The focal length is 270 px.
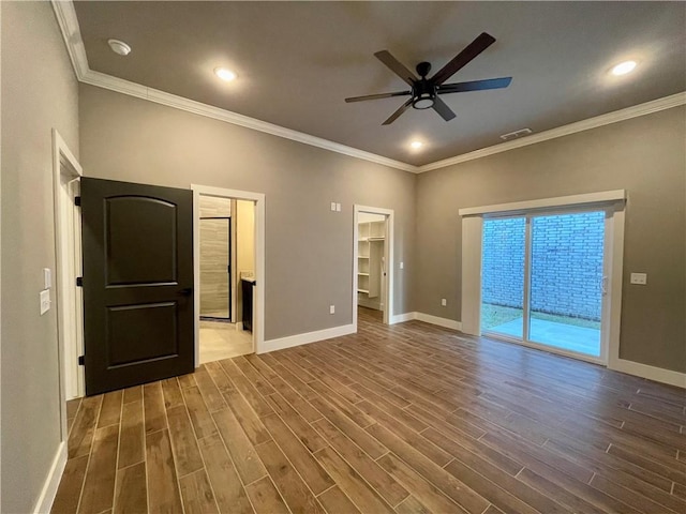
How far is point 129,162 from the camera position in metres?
2.81

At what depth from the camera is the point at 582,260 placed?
365 centimetres

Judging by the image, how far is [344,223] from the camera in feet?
14.7

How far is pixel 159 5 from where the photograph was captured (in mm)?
1881

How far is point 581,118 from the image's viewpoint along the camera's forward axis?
3.40 meters

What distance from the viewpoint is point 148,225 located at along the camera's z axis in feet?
9.17

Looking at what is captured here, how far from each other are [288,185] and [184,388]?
107 inches

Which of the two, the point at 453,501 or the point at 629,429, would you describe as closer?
the point at 453,501

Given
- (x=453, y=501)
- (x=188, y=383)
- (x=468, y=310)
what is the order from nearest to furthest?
(x=453, y=501), (x=188, y=383), (x=468, y=310)

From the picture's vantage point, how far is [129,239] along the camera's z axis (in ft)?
8.85

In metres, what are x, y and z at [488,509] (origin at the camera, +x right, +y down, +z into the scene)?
(0.78, 1.36, 1.48)

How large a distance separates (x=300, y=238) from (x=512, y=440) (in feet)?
10.4

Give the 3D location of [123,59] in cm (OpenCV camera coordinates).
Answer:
(-192, -174, 241)

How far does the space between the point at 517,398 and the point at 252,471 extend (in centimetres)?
240

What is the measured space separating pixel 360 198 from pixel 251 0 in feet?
10.1

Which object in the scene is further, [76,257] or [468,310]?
[468,310]

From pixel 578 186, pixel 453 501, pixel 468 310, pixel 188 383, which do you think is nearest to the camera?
pixel 453 501

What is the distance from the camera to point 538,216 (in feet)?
13.2

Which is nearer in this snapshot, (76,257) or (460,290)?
(76,257)

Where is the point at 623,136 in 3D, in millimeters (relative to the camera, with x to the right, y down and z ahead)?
(3321, -1429, 3254)

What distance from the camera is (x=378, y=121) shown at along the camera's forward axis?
353 cm

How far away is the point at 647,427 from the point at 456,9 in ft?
11.5

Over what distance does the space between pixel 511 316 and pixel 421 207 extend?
252 cm
